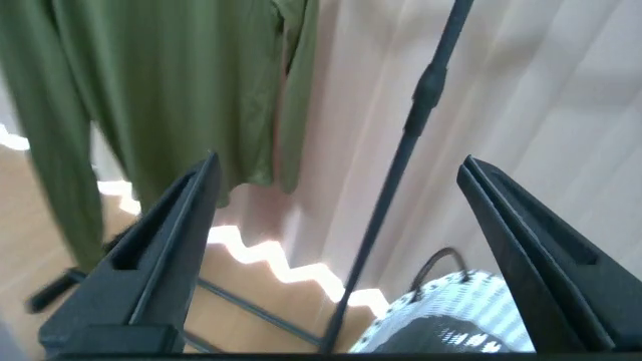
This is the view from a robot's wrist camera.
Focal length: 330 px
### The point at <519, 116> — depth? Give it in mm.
623 millimeters

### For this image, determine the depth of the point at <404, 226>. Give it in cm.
84.7 centimeters

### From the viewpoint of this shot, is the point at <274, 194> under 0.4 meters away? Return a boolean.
False

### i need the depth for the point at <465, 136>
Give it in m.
0.672 meters

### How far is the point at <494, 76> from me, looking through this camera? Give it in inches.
23.4 inches

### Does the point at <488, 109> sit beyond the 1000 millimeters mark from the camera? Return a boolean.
False

